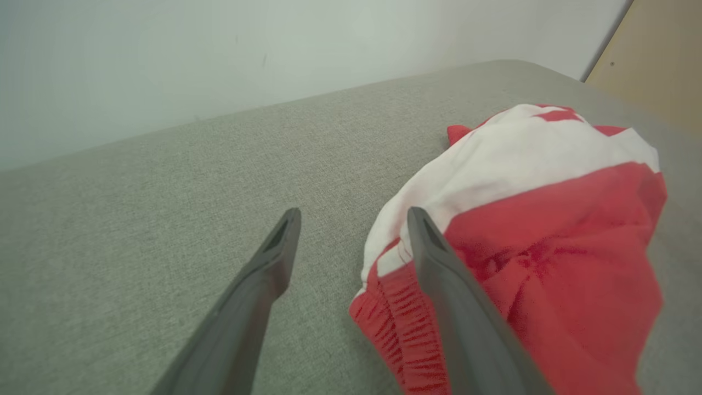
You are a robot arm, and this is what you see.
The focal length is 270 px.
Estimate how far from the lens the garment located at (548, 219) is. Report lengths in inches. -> I'd estimate 4.4in.
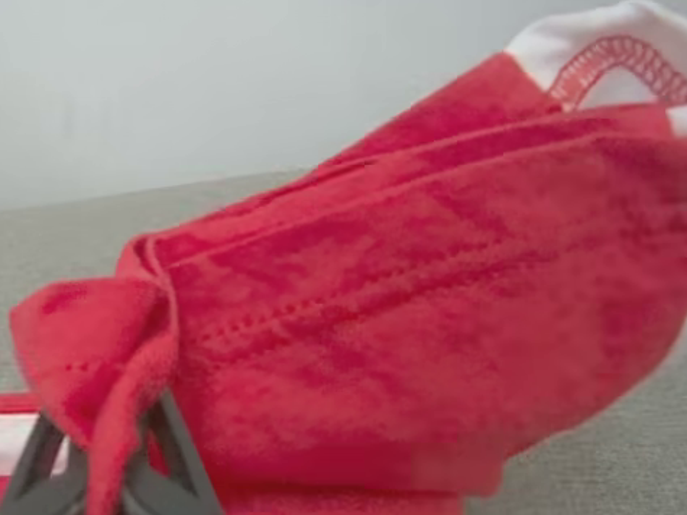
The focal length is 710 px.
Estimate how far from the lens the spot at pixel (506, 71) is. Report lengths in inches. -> I'd estimate 6.2in.
